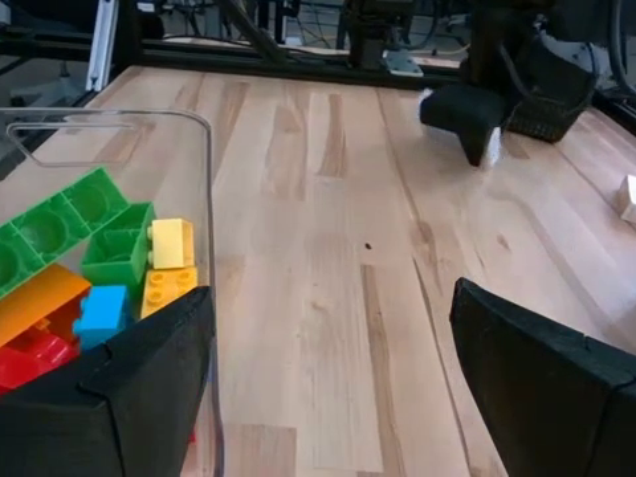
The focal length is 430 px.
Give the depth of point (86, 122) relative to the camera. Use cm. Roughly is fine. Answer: approximately 48cm
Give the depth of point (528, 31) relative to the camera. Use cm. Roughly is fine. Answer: approximately 36cm
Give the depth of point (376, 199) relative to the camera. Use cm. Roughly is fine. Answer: approximately 41cm
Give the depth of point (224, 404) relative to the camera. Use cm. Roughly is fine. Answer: approximately 24cm
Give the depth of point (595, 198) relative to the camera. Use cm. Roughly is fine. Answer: approximately 46cm
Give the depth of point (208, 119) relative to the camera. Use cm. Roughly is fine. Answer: approximately 52cm
